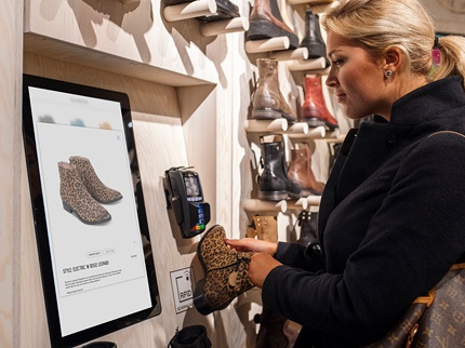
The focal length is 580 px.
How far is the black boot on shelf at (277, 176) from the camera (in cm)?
240.4
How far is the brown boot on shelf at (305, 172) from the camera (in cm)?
284.0
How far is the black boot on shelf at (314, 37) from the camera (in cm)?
291.4
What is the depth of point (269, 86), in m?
2.417
